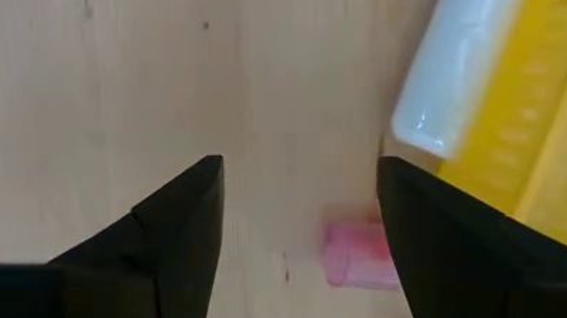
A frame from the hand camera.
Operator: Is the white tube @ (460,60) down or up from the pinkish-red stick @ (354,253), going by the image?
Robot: up
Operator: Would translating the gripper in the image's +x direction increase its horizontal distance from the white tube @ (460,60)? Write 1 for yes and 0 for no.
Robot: 0
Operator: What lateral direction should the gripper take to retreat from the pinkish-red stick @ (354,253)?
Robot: left
